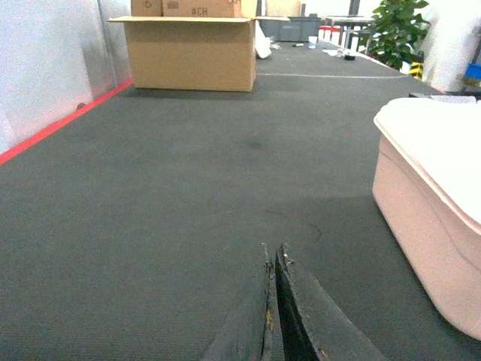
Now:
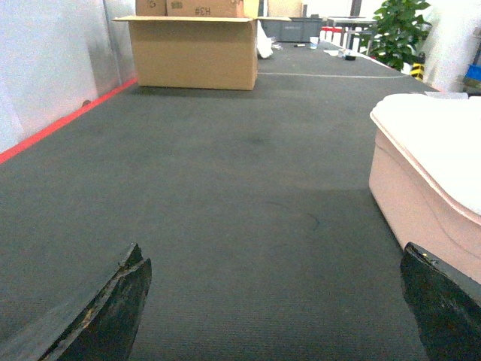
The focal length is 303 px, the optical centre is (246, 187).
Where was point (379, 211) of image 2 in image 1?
[383, 220]
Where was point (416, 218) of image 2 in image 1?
[425, 231]
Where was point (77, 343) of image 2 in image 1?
on the gripper
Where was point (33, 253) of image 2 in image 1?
[19, 270]
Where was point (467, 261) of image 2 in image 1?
out of view
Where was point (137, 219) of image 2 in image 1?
[131, 230]
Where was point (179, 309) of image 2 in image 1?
[174, 331]
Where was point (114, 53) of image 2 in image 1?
[109, 54]
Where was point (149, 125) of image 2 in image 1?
[145, 129]
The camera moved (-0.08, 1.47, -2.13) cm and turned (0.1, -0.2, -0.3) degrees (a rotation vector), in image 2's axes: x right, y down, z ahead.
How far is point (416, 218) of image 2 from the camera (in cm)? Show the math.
Match in image 1: (425, 231)
Lens distortion: small
Without the rotation = (425, 231) rotated by (-0.1, 0.2, 0.3) degrees = (426, 233)
Parallax in y = 233 - 218 = 15 px
Pixels from centre = 233 - 187 = 46 px
Depth = (focal length × move down - pixels from centre × move ahead) / parallax = (303 × 1.47 - 46 × (-2.13)) / 15 = (445.41 - (-97.98)) / 15 = 543.39 / 15 = 36.2 cm
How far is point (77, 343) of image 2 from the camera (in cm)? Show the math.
Match in image 1: it moves with the camera, so can't triangulate
Depth ≈ 6.4 cm
